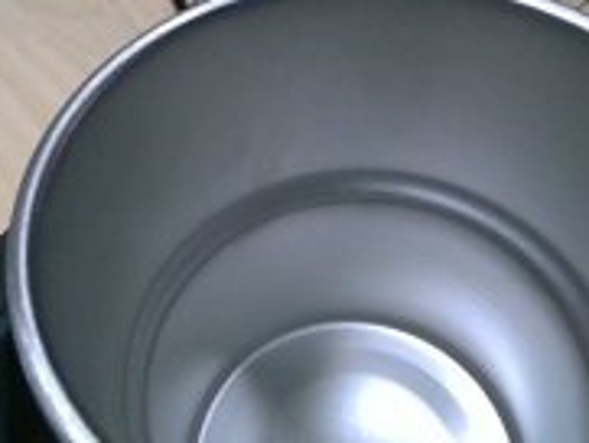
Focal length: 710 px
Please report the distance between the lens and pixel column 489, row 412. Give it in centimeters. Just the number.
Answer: 10.7
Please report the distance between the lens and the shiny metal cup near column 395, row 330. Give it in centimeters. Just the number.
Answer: 11.5
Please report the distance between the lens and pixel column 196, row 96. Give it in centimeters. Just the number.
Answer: 8.6
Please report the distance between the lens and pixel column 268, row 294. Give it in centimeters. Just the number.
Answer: 10.9
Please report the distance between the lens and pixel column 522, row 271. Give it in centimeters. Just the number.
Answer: 9.9
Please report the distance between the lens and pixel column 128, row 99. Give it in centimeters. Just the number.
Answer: 8.0
